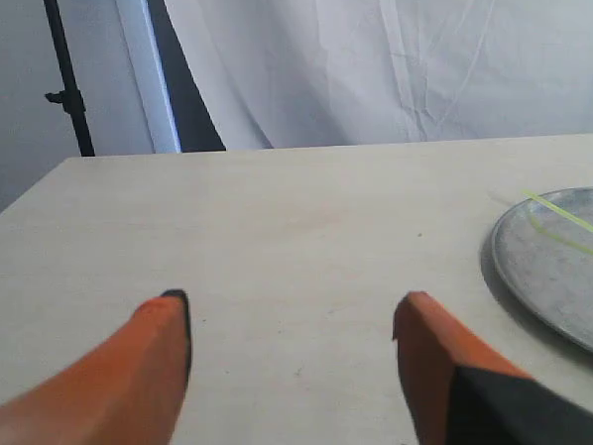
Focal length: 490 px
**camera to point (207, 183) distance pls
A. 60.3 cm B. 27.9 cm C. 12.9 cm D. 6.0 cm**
A. 60.3 cm

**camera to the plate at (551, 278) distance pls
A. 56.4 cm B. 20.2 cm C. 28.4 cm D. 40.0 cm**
D. 40.0 cm

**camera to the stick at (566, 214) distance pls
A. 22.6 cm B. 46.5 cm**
B. 46.5 cm

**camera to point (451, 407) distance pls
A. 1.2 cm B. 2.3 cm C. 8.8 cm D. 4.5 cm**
C. 8.8 cm

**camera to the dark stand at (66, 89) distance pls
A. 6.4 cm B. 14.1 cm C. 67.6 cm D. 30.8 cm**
C. 67.6 cm

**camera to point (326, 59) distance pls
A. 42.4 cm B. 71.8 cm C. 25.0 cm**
B. 71.8 cm

